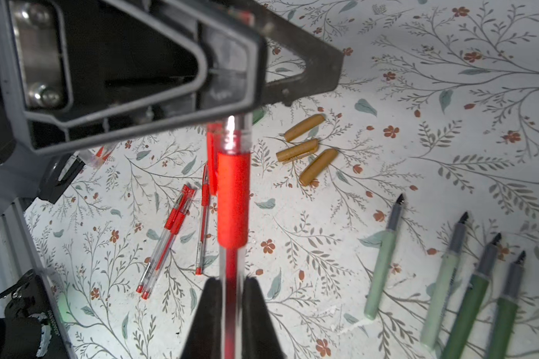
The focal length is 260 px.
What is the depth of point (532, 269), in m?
0.226
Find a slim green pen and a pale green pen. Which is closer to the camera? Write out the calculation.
Slim green pen: at (390, 235), depth: about 26.7 cm
Pale green pen: at (452, 257), depth: about 24.1 cm
Comparison: 24.1 < 26.7
Closer: pale green pen
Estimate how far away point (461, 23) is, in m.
0.348
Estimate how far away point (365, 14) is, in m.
0.420
